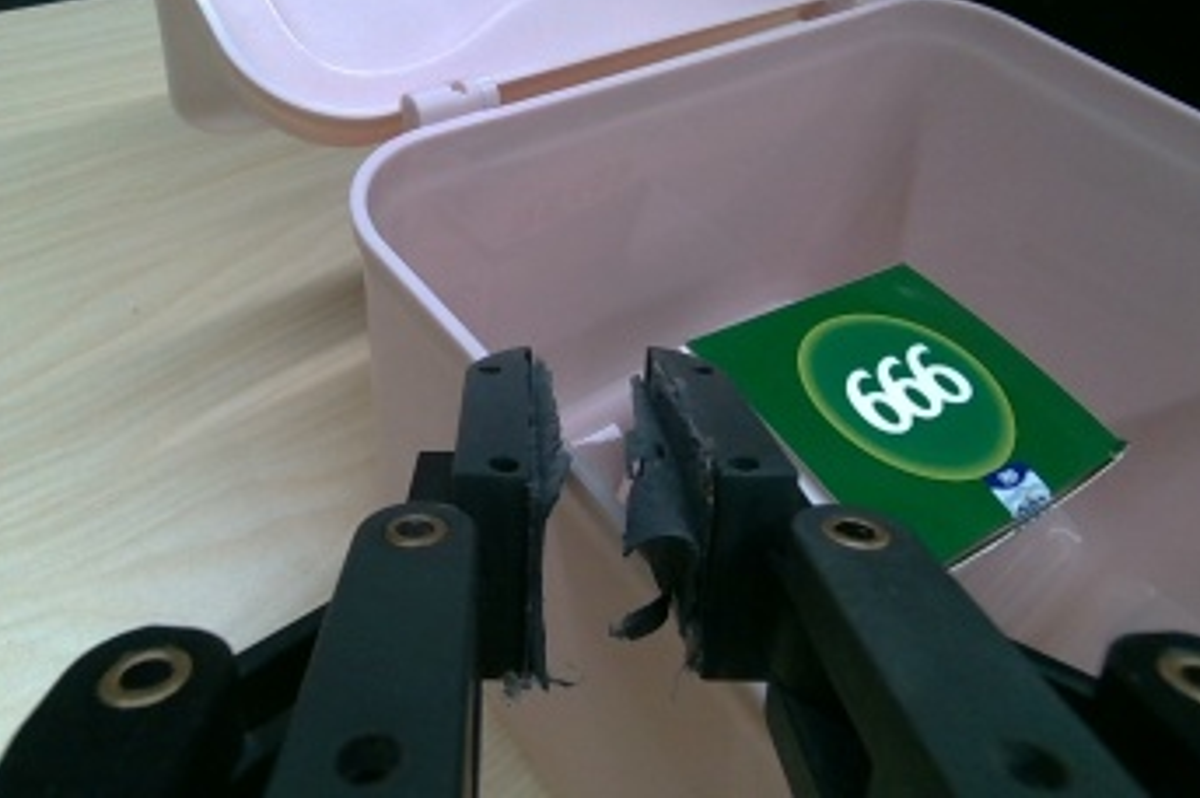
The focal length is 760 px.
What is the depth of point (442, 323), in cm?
10.4
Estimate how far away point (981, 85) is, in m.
0.236
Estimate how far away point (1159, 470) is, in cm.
23.5
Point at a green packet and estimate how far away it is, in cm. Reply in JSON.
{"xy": [925, 421], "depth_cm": 18.0}
